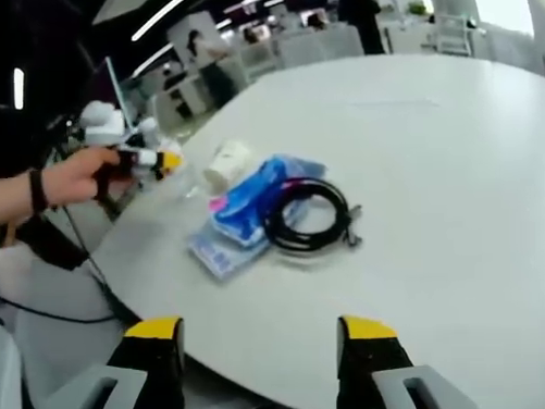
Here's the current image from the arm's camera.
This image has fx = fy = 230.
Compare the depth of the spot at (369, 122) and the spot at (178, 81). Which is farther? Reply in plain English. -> Seen from the camera, of the spot at (369, 122) and the spot at (178, 81) the further one is the spot at (178, 81).
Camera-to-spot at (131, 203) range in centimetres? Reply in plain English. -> The spot at (131, 203) sits 55.2 centimetres from the camera.
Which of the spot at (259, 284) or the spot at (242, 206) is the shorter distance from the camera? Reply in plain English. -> Weighing the spot at (259, 284) against the spot at (242, 206) for camera distance, the nearer is the spot at (259, 284).
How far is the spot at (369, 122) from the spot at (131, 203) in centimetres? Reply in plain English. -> Taking depth into account, the spot at (369, 122) and the spot at (131, 203) are 61.9 centimetres apart.
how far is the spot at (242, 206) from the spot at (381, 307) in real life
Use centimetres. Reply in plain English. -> The 3D distance between the spot at (381, 307) and the spot at (242, 206) comes to 20.5 centimetres.
